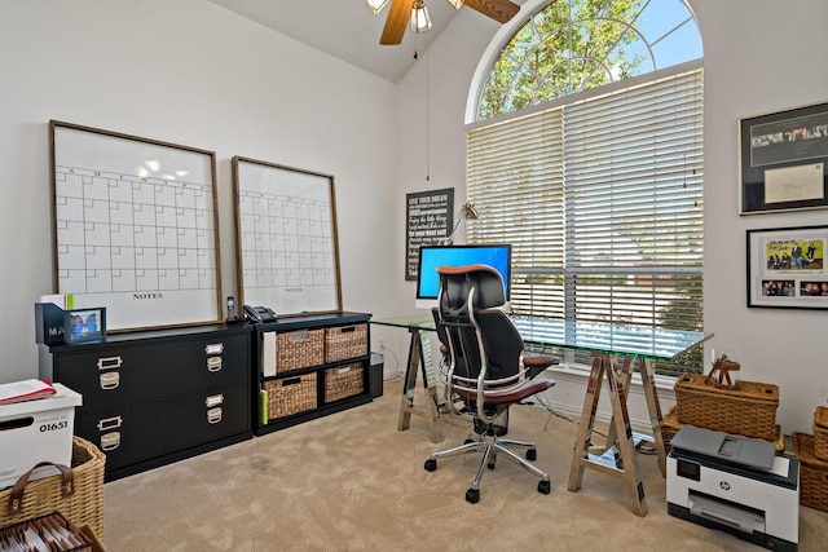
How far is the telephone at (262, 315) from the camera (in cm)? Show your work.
Opposite edges: (243, 312), (278, 316)
Actual span across the line of sight: about 24.0 cm
Span in the image = sqrt((278 - 243)^2 + (316 - 312)^2) = 35 px
Focal length: about 450 px
Distance from the camera = focal length * actual span / span in the image = 450 * 24.0 / 35 = 308.6 cm
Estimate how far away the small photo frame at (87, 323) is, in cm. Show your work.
Opposite edges: (63, 325), (106, 325)
Actual span across the line of sight: about 22.5 cm
Span in the image = 106 - 63 = 43 px
Distance from the camera = focal length * actual span / span in the image = 450 * 22.5 / 43 = 235.5 cm
